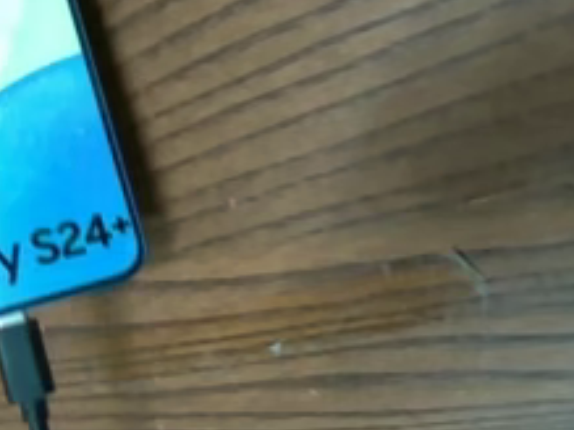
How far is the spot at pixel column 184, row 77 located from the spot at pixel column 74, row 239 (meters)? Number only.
0.050
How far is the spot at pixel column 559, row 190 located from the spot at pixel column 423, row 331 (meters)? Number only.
0.050
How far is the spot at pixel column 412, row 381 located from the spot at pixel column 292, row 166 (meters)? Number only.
0.063
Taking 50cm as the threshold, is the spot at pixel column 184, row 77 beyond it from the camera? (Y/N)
N
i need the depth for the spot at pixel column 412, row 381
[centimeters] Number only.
21.7
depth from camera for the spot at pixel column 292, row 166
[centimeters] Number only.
21.4
